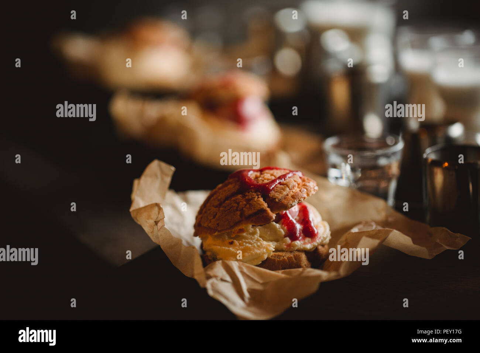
Operator: Sanity check: how long is the red raspberry sauce drizzle located at (262, 186) really?
Robot: I'd put the red raspberry sauce drizzle located at (262, 186) at 4.5 centimeters.
Operator: Sanity check: how long is the craquelin cookie top located at (252, 199) really?
Robot: I'd put the craquelin cookie top located at (252, 199) at 7.3 centimeters.
Operator: Sanity check: how long is the cream oozing from pastry located at (262, 241) really?
Robot: I'd put the cream oozing from pastry located at (262, 241) at 7.6 centimeters.
